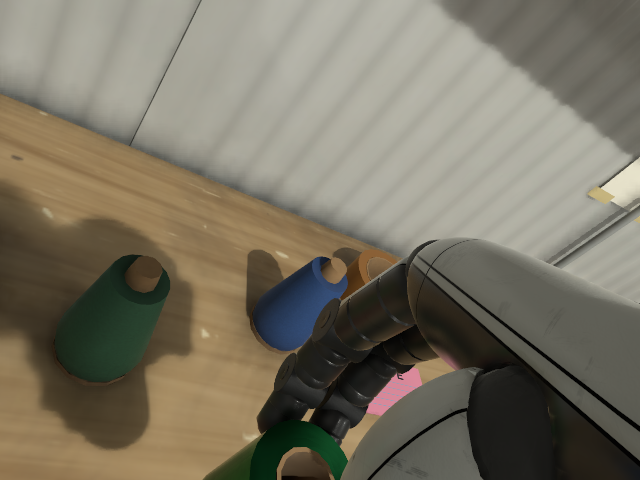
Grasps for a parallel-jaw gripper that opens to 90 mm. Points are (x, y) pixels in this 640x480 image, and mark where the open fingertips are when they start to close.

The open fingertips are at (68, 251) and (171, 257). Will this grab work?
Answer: No

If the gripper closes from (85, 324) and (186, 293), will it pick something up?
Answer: Yes

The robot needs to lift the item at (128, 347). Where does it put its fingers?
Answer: [[82, 275], [171, 322]]

